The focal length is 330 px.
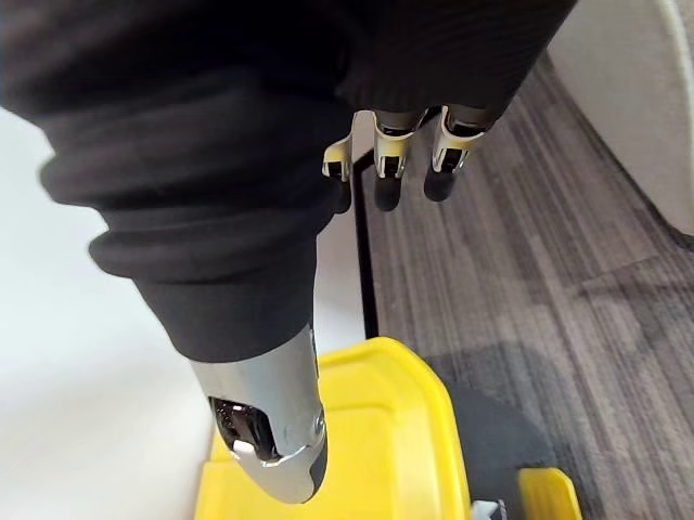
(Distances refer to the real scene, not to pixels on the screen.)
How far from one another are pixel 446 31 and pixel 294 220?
1.53 inches

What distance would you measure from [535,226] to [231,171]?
2.325ft

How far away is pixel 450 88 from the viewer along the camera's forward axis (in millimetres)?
67

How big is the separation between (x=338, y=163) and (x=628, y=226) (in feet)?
1.963

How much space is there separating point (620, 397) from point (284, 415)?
0.571 meters

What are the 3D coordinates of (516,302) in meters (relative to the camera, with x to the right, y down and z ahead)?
(0.325, 0.054, 0.602)

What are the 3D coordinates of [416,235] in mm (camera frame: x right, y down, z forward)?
(198, -96, 836)

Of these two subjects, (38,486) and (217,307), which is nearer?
(217,307)

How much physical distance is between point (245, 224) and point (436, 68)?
4.6cm

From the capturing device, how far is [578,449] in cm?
46.2

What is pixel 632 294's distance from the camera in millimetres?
487

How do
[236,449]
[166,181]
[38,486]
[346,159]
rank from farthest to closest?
[38,486], [346,159], [236,449], [166,181]

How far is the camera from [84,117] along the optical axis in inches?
1.61

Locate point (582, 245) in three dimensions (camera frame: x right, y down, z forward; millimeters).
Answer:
(416, -48, 560)

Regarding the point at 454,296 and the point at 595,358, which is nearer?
the point at 595,358

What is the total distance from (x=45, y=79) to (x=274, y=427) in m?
0.070

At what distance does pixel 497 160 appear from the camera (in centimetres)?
74.5

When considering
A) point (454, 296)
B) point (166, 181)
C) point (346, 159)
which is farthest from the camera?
point (454, 296)

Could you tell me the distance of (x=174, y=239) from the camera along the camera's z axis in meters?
0.047

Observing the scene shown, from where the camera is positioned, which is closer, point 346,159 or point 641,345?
point 346,159

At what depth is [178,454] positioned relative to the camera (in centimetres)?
40.8

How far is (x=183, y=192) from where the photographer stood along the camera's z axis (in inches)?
1.73

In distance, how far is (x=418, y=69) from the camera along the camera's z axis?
6.0 cm
